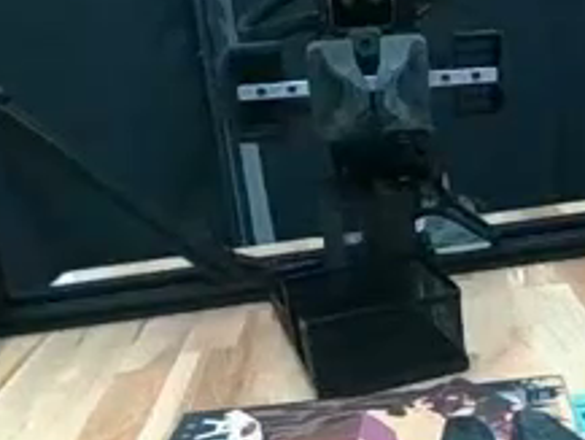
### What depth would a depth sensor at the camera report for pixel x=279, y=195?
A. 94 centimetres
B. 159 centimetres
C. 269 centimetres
B

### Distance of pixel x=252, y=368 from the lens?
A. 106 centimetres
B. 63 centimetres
B

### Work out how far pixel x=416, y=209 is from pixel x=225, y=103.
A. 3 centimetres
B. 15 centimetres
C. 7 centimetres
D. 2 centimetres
B

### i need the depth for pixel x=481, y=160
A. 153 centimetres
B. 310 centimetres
A

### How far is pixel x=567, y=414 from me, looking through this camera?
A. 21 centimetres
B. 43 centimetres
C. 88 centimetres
B

